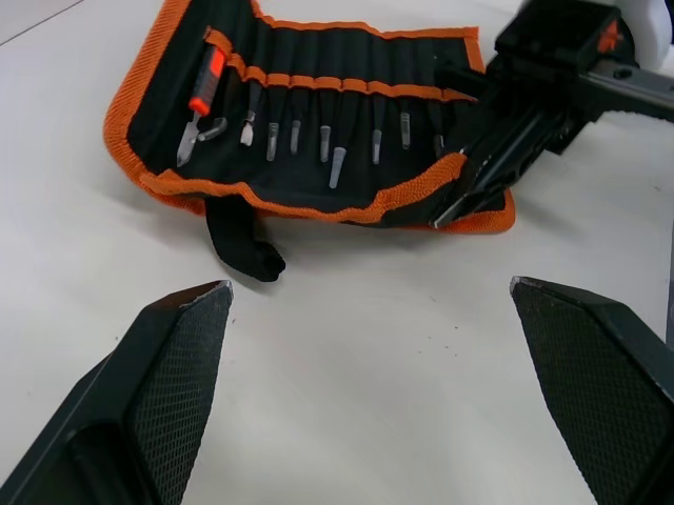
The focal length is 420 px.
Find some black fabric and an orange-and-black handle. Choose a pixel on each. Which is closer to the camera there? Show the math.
Black fabric: pixel (230, 216), depth ≈ 19.0 cm
Orange-and-black handle: pixel (214, 58), depth ≈ 21.5 cm
Comparison: 19.0 < 21.5
Closer to the camera: black fabric
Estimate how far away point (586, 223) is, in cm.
21.5
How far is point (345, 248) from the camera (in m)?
0.197
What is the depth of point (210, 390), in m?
0.087
